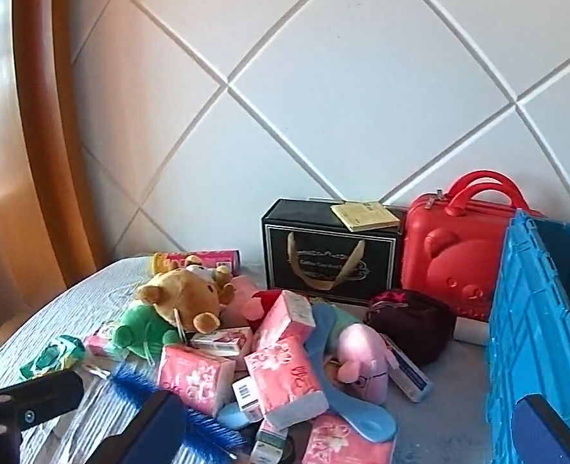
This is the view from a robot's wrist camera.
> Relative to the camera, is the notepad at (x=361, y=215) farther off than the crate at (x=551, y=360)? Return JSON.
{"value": true}
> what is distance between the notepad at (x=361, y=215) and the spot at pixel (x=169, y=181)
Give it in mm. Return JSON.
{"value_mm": 506}
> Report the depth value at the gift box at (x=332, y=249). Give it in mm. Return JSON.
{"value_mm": 769}
